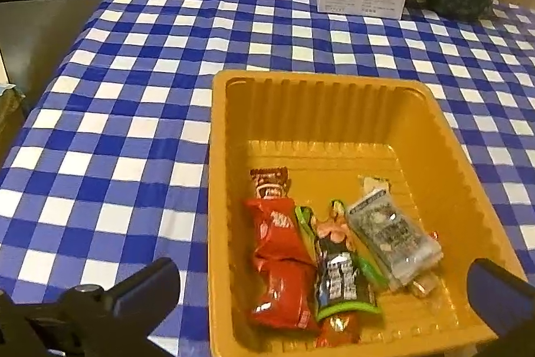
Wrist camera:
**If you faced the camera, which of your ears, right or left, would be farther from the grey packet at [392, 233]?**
right

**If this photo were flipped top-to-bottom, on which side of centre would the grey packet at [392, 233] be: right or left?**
right

